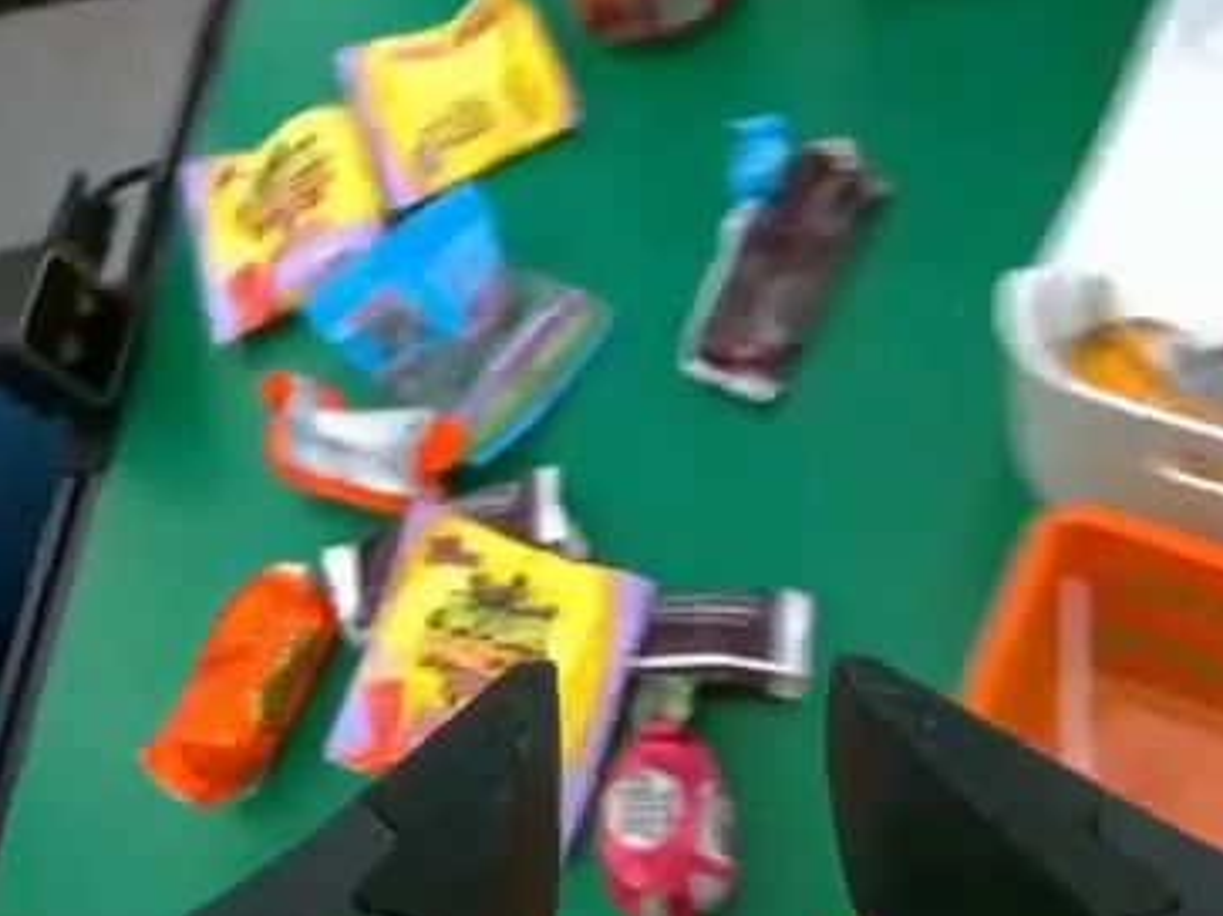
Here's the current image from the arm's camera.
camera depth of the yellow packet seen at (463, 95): 39.0cm
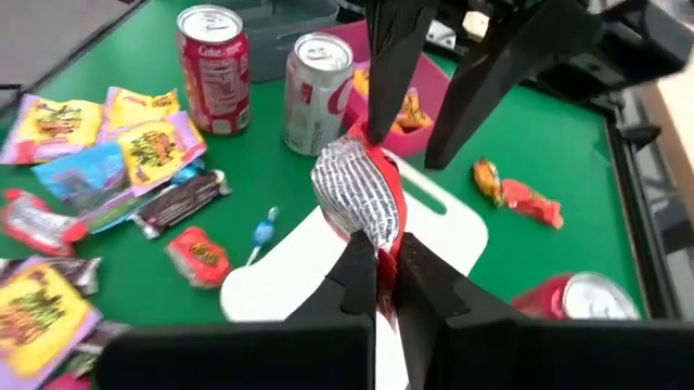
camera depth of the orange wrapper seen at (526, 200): 42.3cm
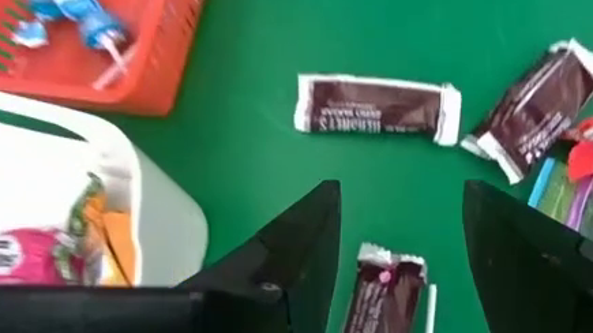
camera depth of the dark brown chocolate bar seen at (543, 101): 20.3cm
